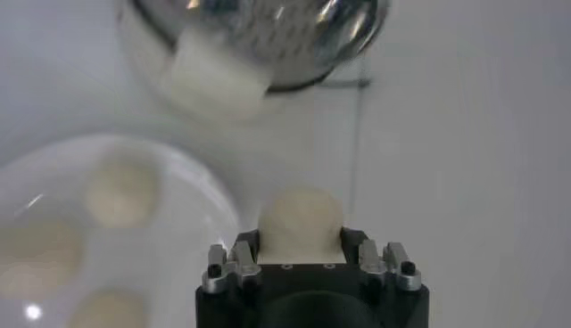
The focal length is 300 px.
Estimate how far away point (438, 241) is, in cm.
66.0
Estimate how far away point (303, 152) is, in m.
0.519
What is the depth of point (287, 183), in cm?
49.8
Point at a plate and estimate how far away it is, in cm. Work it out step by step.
Pixel: (147, 259)
Endpoints: (119, 135), (119, 289)
Span in the image = 289 - 135 = 154 px
Real span ≈ 18.9 cm
Depth = focal length * real span / span in the image = 300 * 18.9 / 154 = 36.8 cm
